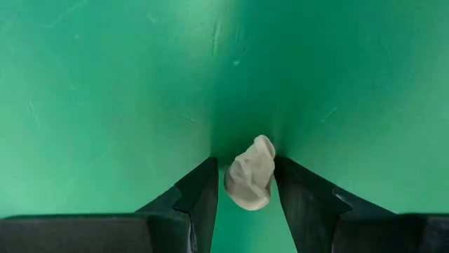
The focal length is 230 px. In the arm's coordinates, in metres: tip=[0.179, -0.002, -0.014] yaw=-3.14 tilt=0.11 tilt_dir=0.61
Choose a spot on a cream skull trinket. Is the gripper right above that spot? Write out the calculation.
Cream skull trinket: pixel (250, 174)
Where the gripper would land: (247, 168)
Error right in the picture ~ 0.001 m
Error up in the picture ~ 0.005 m (as if seen from straight overhead; perspective puts the point's pixel below the landing spot)
Picture right, in the arm's axes = (cos(yaw), sin(yaw)) = (cos(-3.14), sin(-3.14)) = (-1.000, -0.002)
Picture up, in the arm's axes = (-sin(yaw), cos(yaw)) = (0.002, -1.000)
Move = error right * picture right + error up * picture up = 0.001 * (-1.000, -0.002) + 0.005 * (0.002, -1.000) = (-0.001, -0.005) m
New position = tip + move = (0.179, -0.002) + (-0.001, -0.005) = (0.178, -0.007) m
Length of the move = sqrt((-0.001)**2 + (-0.005)**2) = 0.005 m
Lined up (within 0.02 m)? 0.005 < 0.02, so yes
